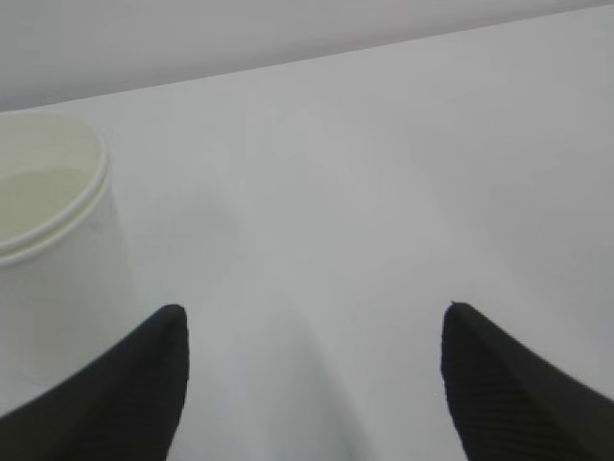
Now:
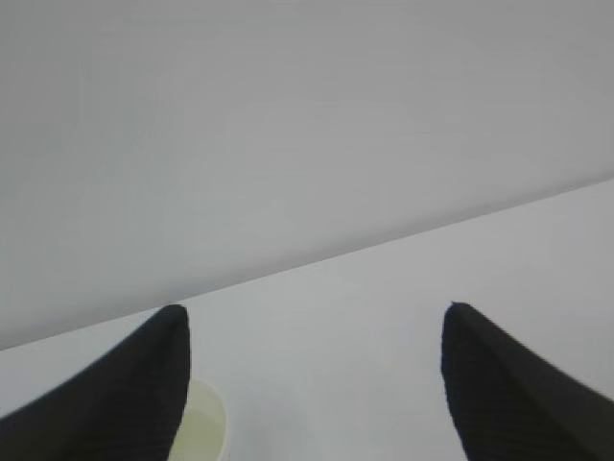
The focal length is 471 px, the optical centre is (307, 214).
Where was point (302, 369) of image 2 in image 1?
[242, 169]
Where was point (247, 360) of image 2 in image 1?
[171, 160]
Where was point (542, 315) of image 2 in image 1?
[530, 120]
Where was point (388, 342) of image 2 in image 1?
[349, 144]
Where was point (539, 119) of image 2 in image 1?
out of view
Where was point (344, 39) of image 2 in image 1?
out of view
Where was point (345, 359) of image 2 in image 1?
[297, 160]
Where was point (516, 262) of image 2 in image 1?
[501, 72]
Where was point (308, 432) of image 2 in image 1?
[247, 229]
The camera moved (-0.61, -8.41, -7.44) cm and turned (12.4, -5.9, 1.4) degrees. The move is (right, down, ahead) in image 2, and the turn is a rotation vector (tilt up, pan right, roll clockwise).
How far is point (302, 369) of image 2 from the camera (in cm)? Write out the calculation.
Match in image 1: (242, 169)
Lens distortion: small
With the camera's turn undone = (242, 169) rotated by (-12.4, 5.9, -1.4) degrees = (291, 272)
Parallax in y = 272 − 369 = -97 px
Pixels from centre = 272 − 214 = 58 px
Depth = (focal length × move down − pixels from centre × move ahead) / parallax = (471 × (-8.41) − 58 × (-7.44)) / (-97) = (-3961.11 − (-431.52)) / (-97) = -3529.59 / (-97) = 36.4 cm
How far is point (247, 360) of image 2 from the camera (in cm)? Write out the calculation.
Match in image 1: (171, 160)
Lens distortion: small
With the camera's turn undone = (171, 160) rotated by (-12.4, 5.9, -1.4) degrees = (222, 265)
Parallax in y = 265 − 360 = -95 px
Pixels from centre = 265 − 214 = 51 px
Depth = (focal length × move down − pixels from centre × move ahead) / parallax = (471 × (-8.41) − 51 × (-7.44)) / (-95) = (-3961.11 − (-379.44)) / (-95) = -3581.67 / (-95) = 37.7 cm
